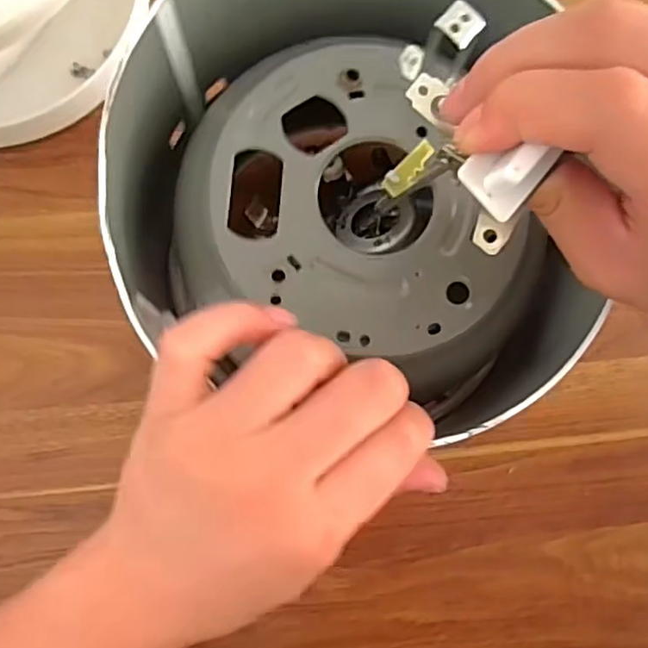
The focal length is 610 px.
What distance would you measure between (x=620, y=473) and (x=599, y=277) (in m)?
0.216

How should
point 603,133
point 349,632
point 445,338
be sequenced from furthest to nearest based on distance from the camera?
point 349,632
point 445,338
point 603,133

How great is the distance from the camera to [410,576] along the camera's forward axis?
35.1 cm

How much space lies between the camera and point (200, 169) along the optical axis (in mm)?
262

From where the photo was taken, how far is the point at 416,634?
1.122 ft

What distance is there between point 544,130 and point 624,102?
1.9cm

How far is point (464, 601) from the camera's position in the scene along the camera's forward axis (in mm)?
347

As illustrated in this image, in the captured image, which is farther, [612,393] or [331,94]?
[612,393]

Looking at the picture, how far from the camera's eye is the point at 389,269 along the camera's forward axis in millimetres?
255

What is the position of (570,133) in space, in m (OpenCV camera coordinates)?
(0.061, -0.047, 0.151)

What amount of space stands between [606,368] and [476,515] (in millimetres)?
127

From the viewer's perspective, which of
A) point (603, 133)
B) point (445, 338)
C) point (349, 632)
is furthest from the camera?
point (349, 632)

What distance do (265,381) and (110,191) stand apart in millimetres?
100

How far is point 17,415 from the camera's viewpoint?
0.370 metres

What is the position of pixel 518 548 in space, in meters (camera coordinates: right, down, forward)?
(0.120, 0.138, 0.353)

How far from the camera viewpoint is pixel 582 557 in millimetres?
350

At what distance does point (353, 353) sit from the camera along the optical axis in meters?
0.246

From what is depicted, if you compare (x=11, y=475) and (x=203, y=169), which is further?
(x=11, y=475)

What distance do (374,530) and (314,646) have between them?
7.6 cm

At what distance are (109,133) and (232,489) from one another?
0.454 ft

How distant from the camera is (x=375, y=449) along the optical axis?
0.194 m

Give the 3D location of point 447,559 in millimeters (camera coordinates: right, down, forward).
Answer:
(76, 143, 352)

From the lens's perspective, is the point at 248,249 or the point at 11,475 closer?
the point at 248,249
